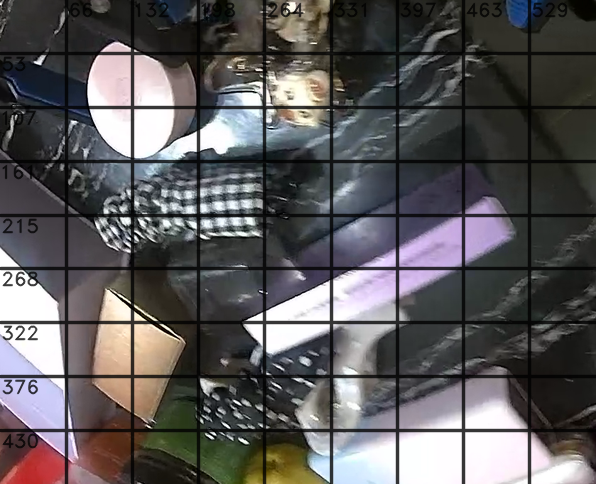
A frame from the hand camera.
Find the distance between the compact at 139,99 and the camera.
Roughly 15.9 centimeters.
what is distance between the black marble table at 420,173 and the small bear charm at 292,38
It's about 7.1 centimeters.
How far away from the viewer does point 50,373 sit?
That's 34.6 centimeters.
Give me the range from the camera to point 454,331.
Point 454,331 sits about 19.1 centimeters away.
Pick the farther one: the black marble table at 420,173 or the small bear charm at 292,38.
Farther: the black marble table
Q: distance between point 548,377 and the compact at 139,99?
They're about 23.0 centimeters apart.
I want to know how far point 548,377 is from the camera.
Estimated at 19.0 centimeters.
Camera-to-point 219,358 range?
Looks like 24.9 centimeters.
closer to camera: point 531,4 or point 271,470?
Should be point 531,4.
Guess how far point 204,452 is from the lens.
Roughly 24.1 centimeters from the viewpoint.
